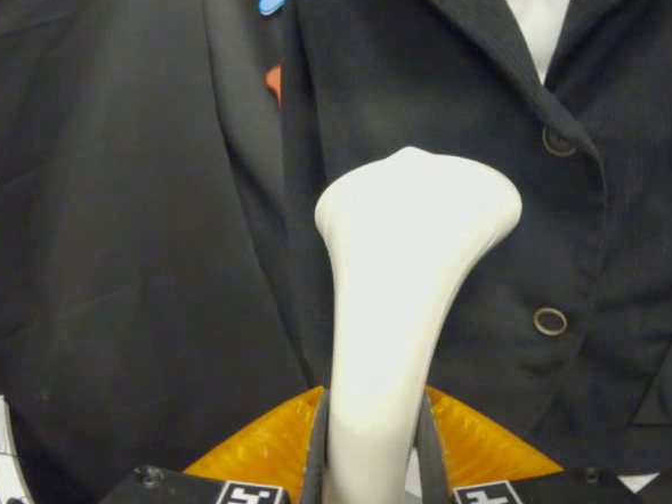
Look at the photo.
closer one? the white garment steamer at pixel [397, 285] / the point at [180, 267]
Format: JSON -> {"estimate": "white garment steamer at pixel [397, 285]"}
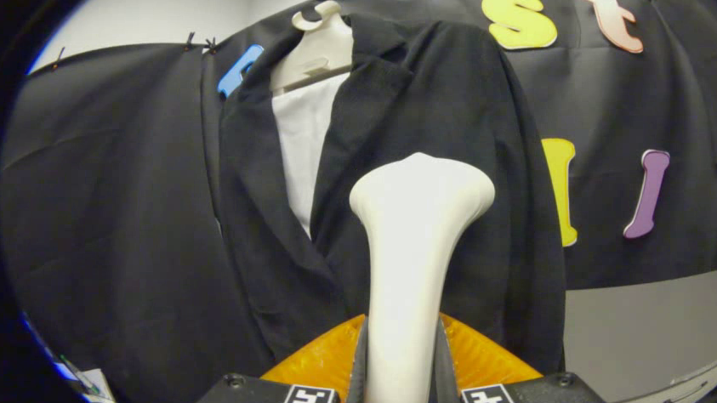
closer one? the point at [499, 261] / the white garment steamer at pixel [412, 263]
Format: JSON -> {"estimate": "white garment steamer at pixel [412, 263]"}
